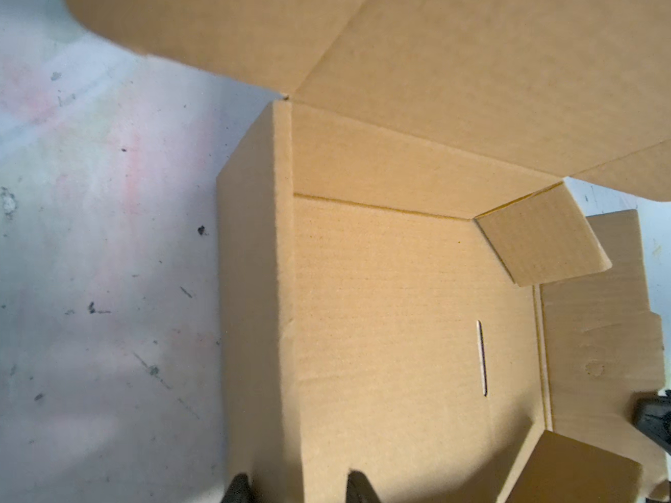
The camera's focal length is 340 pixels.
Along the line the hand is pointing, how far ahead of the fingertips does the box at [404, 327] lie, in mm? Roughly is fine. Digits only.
77
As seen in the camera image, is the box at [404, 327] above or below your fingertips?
above
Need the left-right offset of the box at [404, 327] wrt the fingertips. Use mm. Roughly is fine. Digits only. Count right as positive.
+50
